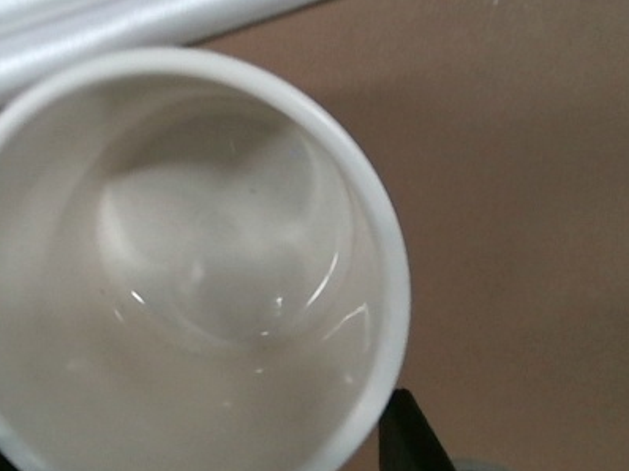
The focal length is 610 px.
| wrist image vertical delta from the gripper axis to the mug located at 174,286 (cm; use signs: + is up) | 2.3 |
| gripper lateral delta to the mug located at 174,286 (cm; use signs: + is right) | -1.0 |
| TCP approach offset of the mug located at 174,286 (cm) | 2.7 |
